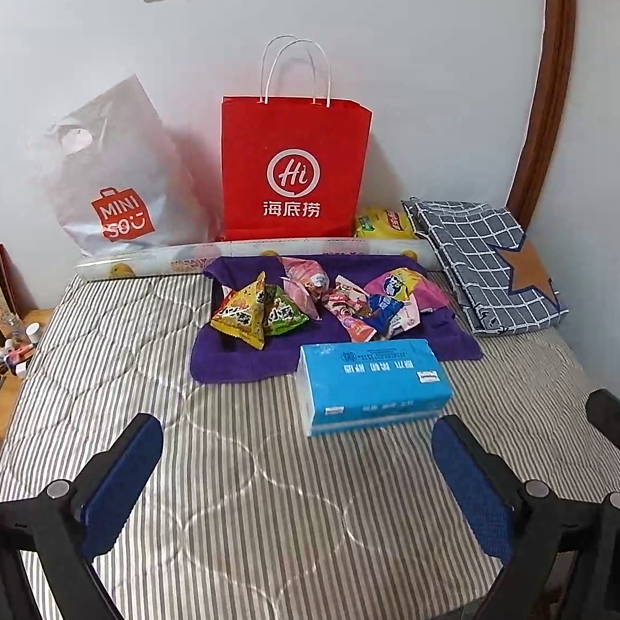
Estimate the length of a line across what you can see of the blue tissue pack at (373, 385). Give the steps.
Physical span ≈ 9.3 cm
Edges: (367, 342), (379, 426)
Span in pixels = √((379 - 367)² + (426 - 342)²) = 85 px
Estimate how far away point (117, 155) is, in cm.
38.3
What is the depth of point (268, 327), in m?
0.434
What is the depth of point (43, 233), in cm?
58.0
